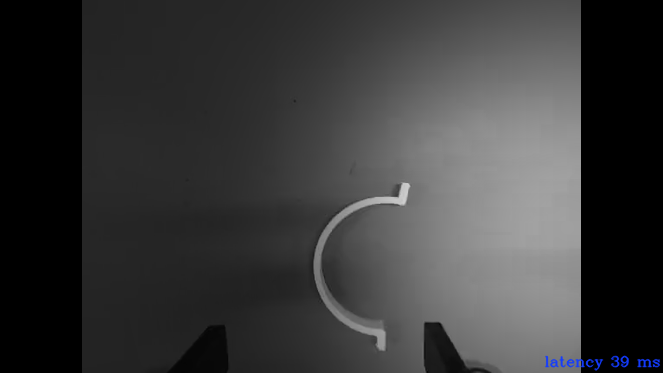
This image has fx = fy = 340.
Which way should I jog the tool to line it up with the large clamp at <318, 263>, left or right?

Left.

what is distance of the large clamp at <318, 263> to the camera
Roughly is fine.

379 millimetres.

